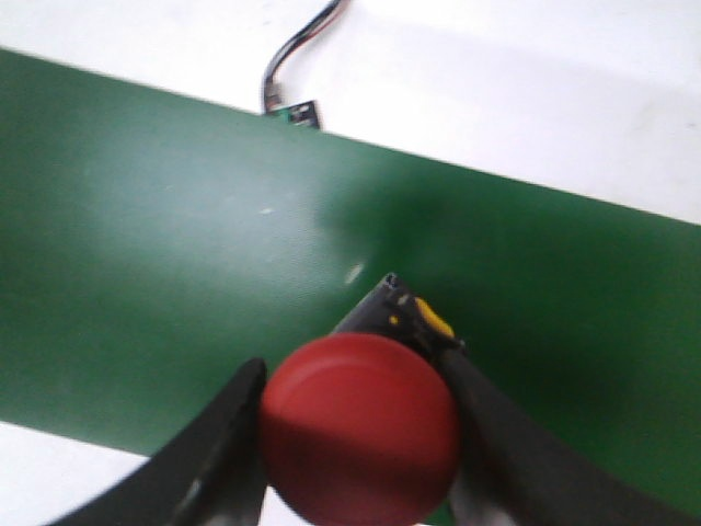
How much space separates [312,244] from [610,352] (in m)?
0.129

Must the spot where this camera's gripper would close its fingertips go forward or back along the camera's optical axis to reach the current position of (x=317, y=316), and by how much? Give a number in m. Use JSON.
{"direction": "forward", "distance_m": 0.107}

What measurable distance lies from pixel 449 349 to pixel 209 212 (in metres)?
0.136

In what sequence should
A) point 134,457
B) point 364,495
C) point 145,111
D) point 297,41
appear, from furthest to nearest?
point 134,457 > point 297,41 > point 145,111 > point 364,495

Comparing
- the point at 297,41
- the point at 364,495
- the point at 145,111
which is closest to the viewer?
the point at 364,495

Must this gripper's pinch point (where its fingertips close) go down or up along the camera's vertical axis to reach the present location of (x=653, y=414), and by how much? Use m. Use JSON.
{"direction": "down", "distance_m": 0.036}

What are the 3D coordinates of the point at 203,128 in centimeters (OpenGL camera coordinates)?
(-5.8, 4.9, -21.9)

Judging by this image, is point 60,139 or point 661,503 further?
point 60,139

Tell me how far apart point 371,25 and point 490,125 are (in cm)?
8.1

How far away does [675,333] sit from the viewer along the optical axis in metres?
0.221

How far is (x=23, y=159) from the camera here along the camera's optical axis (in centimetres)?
22.2

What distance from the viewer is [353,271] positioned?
0.729 ft

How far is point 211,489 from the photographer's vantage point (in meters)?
0.070

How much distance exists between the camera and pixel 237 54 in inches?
11.14

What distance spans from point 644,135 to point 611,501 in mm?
266

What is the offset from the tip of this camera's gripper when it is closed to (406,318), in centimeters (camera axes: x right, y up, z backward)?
(1.0, 1.7, 0.0)

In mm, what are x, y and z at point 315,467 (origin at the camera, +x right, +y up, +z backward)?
(-5, -36, -90)

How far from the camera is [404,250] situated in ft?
0.725

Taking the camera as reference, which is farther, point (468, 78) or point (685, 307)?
point (468, 78)

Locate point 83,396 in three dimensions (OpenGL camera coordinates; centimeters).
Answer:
(-11.1, -6.1, -22.8)

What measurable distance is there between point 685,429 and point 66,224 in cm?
26.8

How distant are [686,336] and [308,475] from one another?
0.195m

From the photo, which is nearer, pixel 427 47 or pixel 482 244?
pixel 482 244

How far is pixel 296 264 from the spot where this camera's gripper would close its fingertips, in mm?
112

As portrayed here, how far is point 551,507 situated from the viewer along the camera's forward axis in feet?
0.203

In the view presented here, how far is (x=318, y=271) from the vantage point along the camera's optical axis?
22.2 centimetres

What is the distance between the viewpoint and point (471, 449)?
8.8cm
